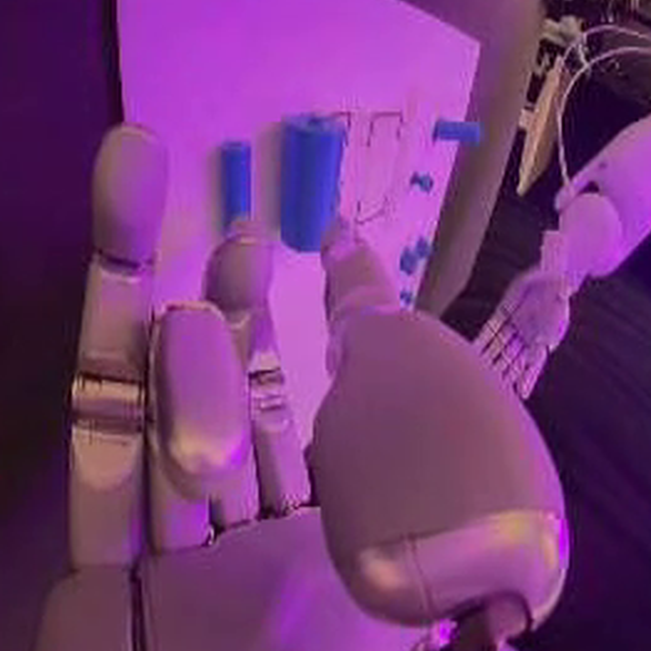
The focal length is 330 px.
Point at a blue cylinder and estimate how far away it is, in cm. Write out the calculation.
Position in the image: (309, 172)
Edge pixels: (282, 180), (339, 185)
Size in pixels = sqrt((339 - 282)^2 + (185 - 180)^2) = 57 px
Real size: about 3.1 cm
Distance from the camera = focal length * real size / size in pixels = 330 * 3.1 / 57 = 17.9 cm
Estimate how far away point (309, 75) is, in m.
0.171
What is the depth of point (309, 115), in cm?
18.1
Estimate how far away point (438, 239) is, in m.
0.469
